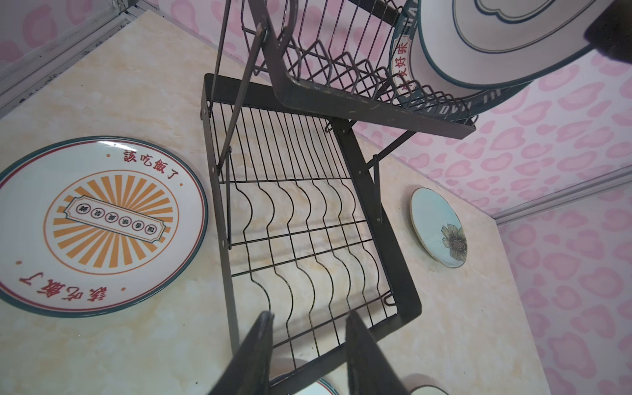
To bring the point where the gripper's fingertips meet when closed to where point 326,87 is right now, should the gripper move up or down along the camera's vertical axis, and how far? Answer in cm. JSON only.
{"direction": "up", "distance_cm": 11.8}

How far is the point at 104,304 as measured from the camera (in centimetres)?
22.2

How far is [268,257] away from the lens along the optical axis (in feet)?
1.088

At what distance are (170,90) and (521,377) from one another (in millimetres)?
917

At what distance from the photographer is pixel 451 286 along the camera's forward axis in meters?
0.515

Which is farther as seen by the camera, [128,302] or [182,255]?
[182,255]

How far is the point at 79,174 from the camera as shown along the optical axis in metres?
0.264

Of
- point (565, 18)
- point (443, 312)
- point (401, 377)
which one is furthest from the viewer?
point (443, 312)

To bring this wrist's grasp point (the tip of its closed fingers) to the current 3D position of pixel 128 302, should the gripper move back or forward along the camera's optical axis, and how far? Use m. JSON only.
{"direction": "forward", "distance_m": 0.135}

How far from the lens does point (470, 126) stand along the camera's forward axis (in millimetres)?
260

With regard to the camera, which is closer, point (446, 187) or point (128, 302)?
point (128, 302)

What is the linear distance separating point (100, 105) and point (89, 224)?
17.3cm

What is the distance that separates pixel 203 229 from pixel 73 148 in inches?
6.80

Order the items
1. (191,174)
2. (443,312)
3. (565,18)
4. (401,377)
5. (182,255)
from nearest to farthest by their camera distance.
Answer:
1. (565,18)
2. (182,255)
3. (191,174)
4. (401,377)
5. (443,312)

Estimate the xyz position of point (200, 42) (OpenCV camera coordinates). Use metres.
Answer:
(-0.226, -0.303, 0.462)

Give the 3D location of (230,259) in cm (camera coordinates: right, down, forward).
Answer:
(-11.0, 8.3, 31.0)

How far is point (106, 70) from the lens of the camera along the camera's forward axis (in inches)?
13.48

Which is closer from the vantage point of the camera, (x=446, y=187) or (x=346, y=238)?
(x=346, y=238)

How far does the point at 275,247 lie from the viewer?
0.342 meters

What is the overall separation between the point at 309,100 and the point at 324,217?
0.283m

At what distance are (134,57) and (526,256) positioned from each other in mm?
1126

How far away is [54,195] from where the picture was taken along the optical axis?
24.6 cm

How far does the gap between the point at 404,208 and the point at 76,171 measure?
59.5 cm

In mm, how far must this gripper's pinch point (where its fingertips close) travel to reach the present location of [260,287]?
237

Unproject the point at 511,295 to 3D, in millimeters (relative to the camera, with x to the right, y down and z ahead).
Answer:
(571, 261, 621)

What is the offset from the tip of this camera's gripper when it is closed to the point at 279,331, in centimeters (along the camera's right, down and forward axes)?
(-4.0, 12.1, 20.5)

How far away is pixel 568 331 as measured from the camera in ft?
1.892
